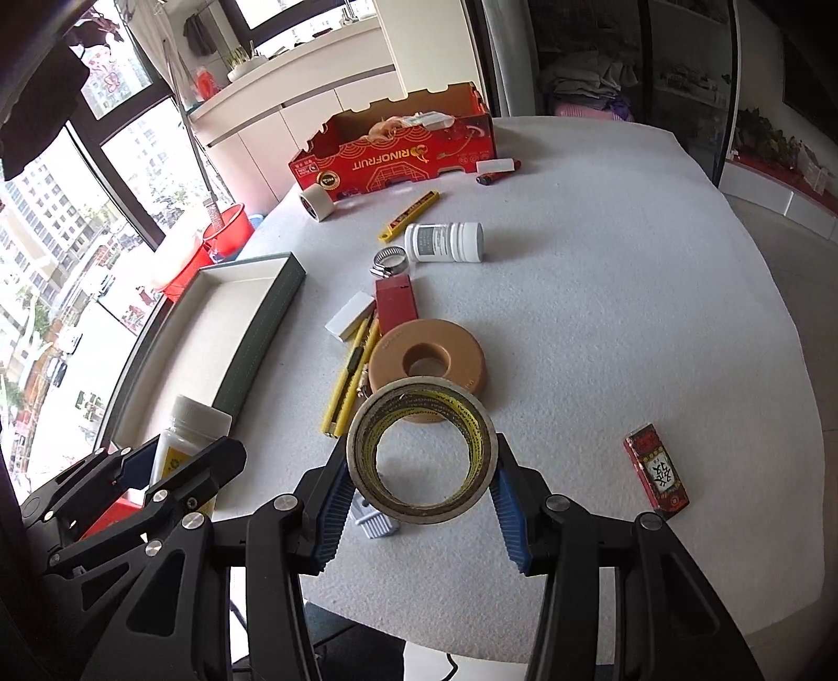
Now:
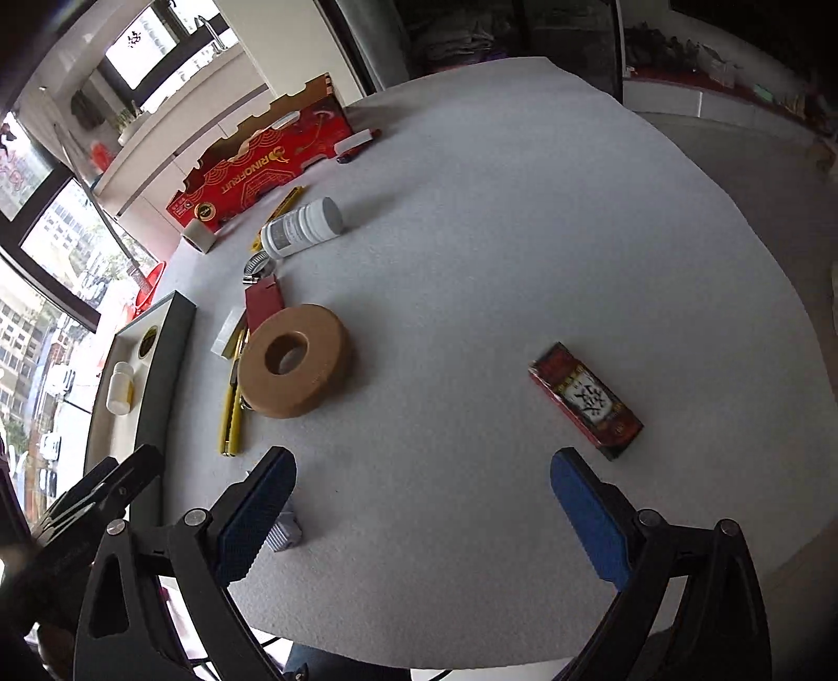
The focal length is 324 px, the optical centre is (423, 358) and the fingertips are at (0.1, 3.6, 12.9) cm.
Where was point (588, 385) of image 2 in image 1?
[663, 462]
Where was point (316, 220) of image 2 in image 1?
[467, 243]
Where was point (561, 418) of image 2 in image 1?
[636, 481]
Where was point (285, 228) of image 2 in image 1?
[433, 238]
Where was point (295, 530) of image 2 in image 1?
[395, 522]
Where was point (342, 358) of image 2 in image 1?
[480, 385]
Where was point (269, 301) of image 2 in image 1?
[403, 302]
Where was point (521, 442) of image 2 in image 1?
[604, 492]
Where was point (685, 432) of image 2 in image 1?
[713, 513]
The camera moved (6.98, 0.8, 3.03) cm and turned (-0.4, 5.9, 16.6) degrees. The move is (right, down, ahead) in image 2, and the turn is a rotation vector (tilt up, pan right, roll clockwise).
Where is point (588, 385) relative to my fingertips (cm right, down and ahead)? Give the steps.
Match in image 1: (663, 462)
Lens distortion: too large to triangulate
Estimated depth ~ 14.7 cm
Right of the camera ~ 8.3 cm
Down from the camera ~ 1.3 cm
Offset = (right, down, depth) - fingertips = (8.3, 1.3, 14.7) - (0.1, 3.6, 12.9) = (8.2, -2.3, 1.8) cm
Between the fingers? no
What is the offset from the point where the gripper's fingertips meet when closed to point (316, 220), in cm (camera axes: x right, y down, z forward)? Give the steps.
Match in image 1: (467, 243)
Lens distortion: too large to triangulate
Estimated depth ~ 24.5 cm
Right of the camera ~ -9.0 cm
Down from the camera ~ -11.6 cm
Offset = (right, down, depth) - fingertips = (-9.0, -11.6, 24.5) - (0.1, 3.6, 12.9) = (-9.1, -15.2, 11.6) cm
Between the fingers? no
